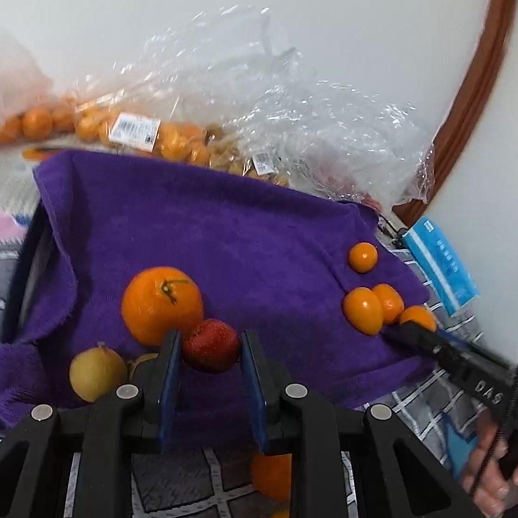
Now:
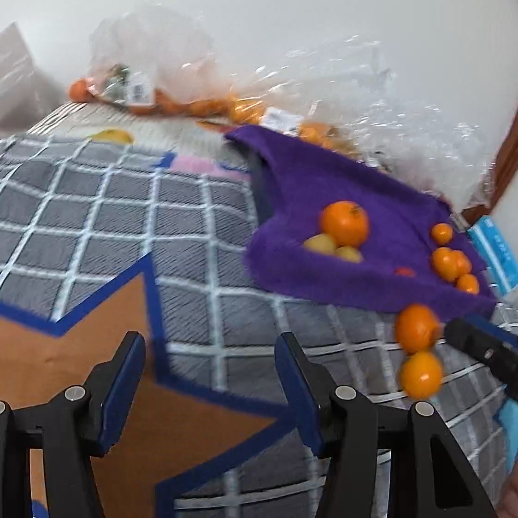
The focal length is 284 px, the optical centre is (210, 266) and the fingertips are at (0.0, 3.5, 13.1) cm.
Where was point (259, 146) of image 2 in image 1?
[49, 185]
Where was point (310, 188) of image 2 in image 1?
[151, 229]
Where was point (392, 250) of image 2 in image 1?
[280, 308]
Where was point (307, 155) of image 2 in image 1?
[151, 180]
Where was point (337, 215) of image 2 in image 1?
[140, 299]
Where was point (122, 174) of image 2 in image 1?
out of view
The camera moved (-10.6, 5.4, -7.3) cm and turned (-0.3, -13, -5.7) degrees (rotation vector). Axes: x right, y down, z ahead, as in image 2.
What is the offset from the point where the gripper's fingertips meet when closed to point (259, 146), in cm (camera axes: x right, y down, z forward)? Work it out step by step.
Match in image 1: (49, 185)
Lens distortion: too large to triangulate
Depth ≈ 24.7 cm
Right of the camera ≈ 4.6 cm
Down from the camera ≈ -11.3 cm
From the fingertips = (right, down, depth) - fingertips = (4.6, -11.3, 24.7) - (0.0, 3.5, 13.1) = (4.6, -14.8, 11.6) cm
Is that point where the fingertips would close? no
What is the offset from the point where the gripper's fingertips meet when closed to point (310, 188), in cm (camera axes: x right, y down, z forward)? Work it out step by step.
Match in image 1: (151, 229)
Lens distortion: too large to triangulate
Depth ≈ 28.8 cm
Right of the camera ≈ 10.9 cm
Down from the camera ≈ -8.5 cm
From the fingertips = (right, down, depth) - fingertips = (10.9, -8.5, 28.8) - (0.0, 3.5, 13.1) = (10.9, -12.0, 15.7) cm
Is that point where the fingertips would close? no
